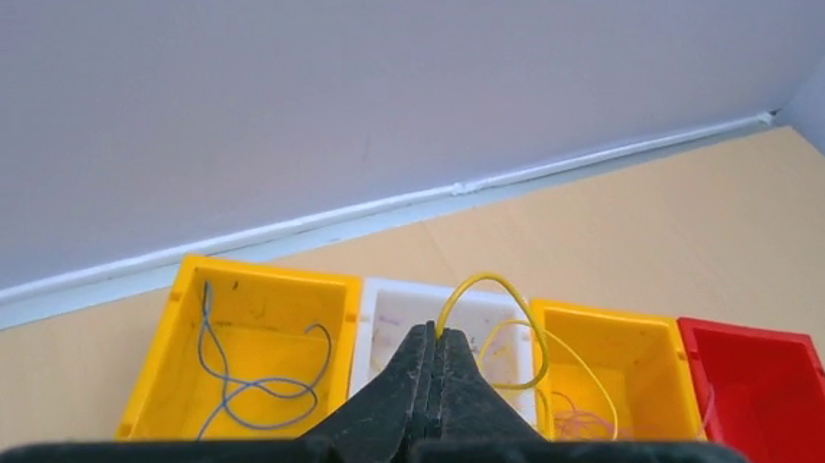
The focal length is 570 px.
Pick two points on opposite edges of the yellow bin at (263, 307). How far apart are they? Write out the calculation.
Actual span ≈ 11.7 cm
Opposite edges: (152, 346), (348, 373)
Span in the image = √((348 − 152)² + (373 − 346)²) = 198 px
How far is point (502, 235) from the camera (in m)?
0.555
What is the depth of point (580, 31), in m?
0.491
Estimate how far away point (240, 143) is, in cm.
41.2
